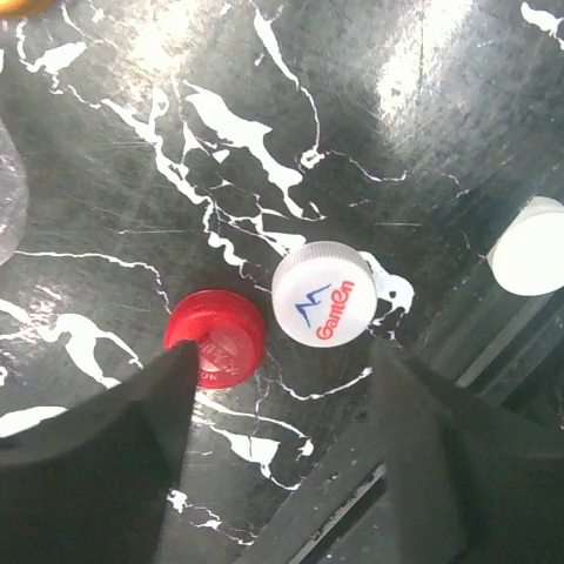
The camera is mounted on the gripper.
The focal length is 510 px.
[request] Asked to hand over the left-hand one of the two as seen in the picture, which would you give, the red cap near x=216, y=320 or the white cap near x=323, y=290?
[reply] the red cap
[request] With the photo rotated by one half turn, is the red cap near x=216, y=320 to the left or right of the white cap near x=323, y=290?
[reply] right
